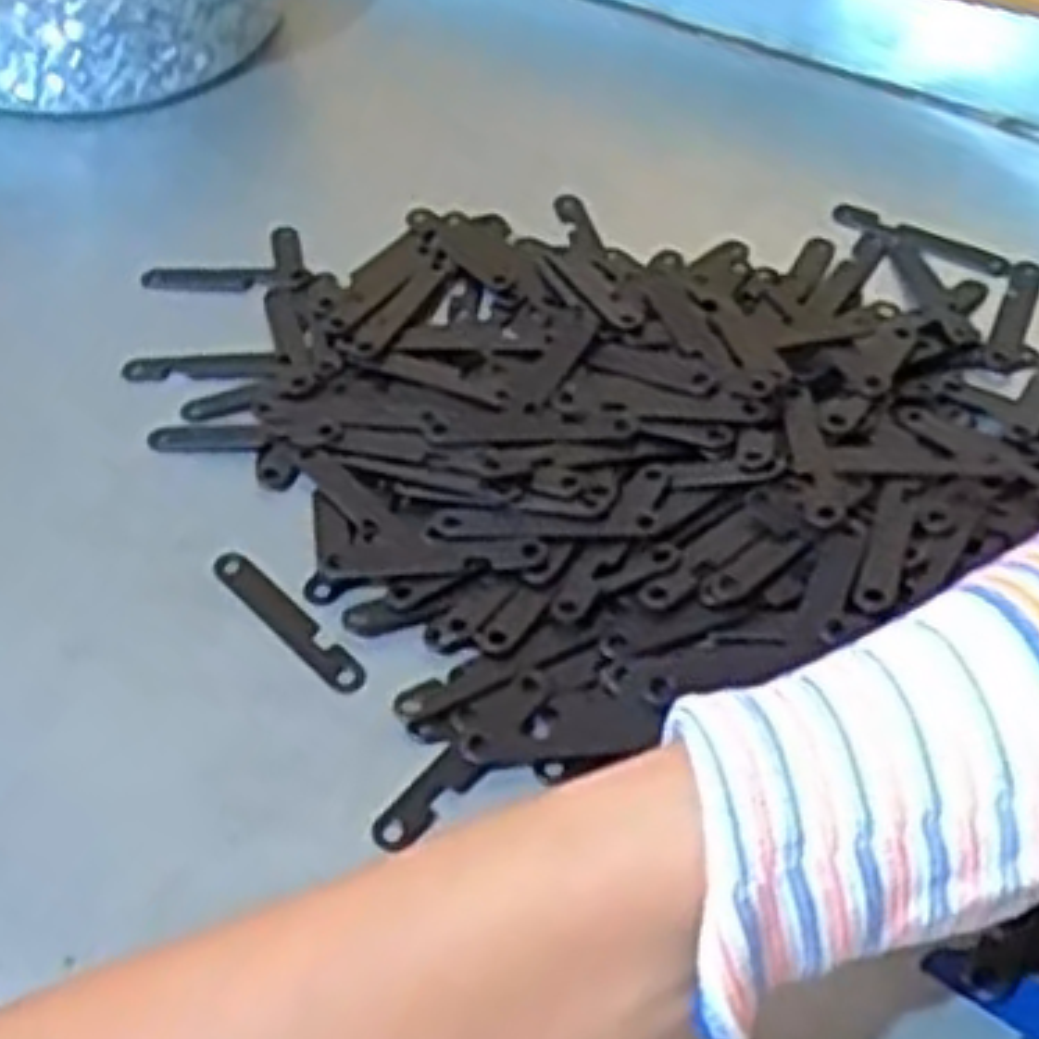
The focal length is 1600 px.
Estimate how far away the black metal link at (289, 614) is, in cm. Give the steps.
Edge pixels: (219, 556), (360, 688)
Real span: about 4.5 cm
Span in pixels = sqrt((360 - 219)^2 + (688 - 556)^2) = 193 px
Depth = focal length * real span / span in pixels = 1600 * 4.5 / 193 = 37.3 cm
